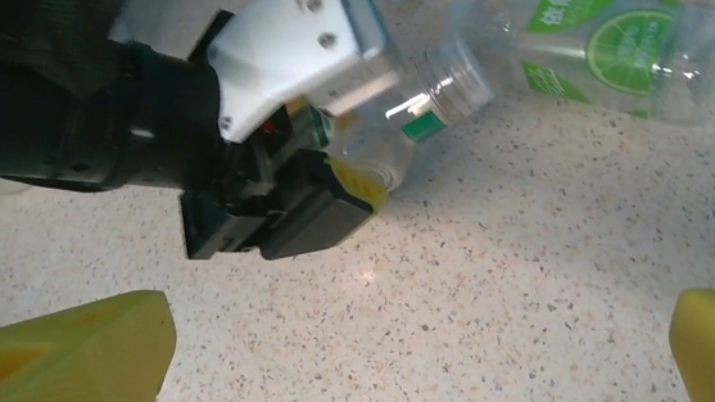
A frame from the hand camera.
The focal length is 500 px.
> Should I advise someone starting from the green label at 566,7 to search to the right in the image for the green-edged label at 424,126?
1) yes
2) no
2
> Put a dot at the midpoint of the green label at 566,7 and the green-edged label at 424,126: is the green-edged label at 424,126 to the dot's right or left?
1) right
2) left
2
